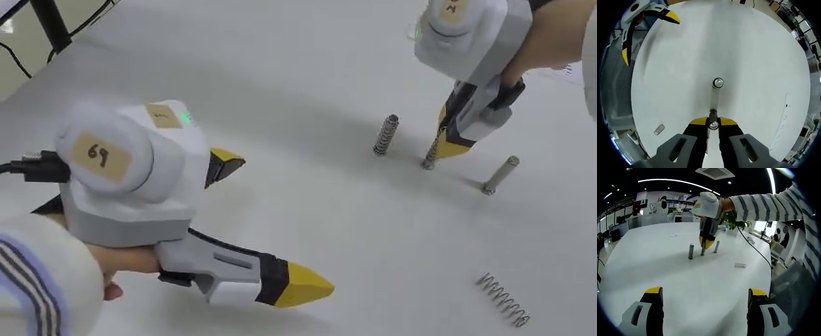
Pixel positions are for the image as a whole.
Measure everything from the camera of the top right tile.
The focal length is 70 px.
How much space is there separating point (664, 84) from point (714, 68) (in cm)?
12.5

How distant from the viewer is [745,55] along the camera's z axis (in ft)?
0.529

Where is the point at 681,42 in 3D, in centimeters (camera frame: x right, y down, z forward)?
(-8.0, -11.1, 15.9)

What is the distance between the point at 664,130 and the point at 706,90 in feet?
0.556

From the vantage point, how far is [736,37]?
0.163 m

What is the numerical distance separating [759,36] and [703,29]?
18.2 centimetres

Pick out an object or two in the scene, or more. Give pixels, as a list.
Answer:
- spring (713, 114)

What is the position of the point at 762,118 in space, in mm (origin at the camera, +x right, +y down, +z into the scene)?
(141, 94, 155)

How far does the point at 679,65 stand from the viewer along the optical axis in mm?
156

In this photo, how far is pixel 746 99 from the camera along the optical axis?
6.15 inches

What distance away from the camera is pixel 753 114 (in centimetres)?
15.5

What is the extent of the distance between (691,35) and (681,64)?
88 millimetres

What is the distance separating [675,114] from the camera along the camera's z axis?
151 mm

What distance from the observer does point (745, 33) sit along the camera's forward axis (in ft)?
0.541

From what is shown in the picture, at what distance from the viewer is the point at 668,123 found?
0.489 feet
